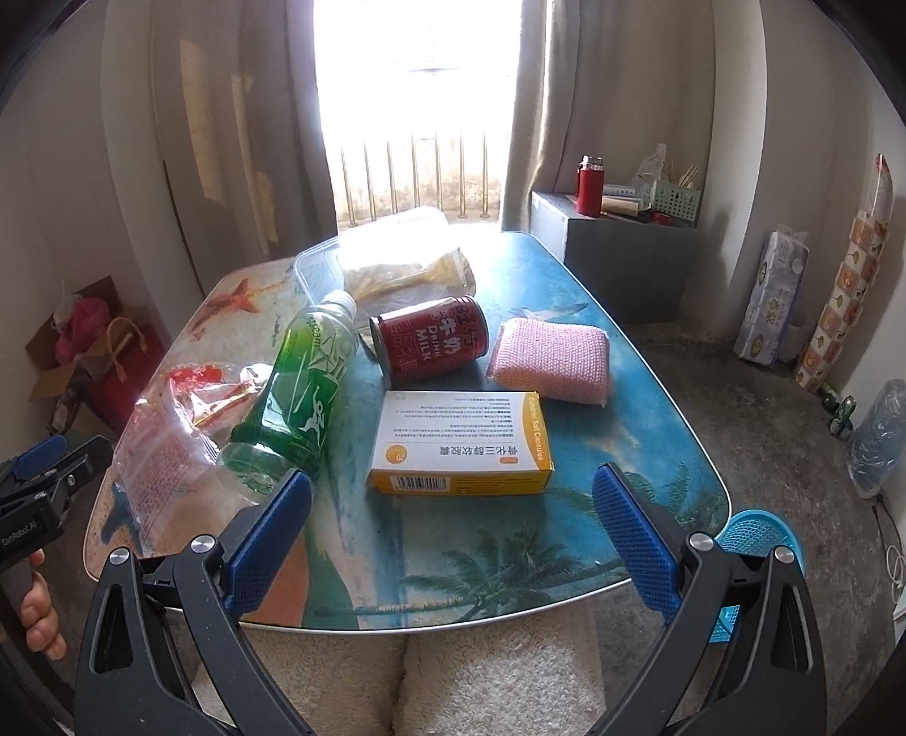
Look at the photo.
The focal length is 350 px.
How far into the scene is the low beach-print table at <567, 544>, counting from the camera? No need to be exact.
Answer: ~20 cm.
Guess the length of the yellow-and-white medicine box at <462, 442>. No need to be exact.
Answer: ~12 cm.
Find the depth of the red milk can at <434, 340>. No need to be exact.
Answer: ~28 cm.
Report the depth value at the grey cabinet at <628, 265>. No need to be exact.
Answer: ~101 cm.
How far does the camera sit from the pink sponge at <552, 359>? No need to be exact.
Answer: ~29 cm.
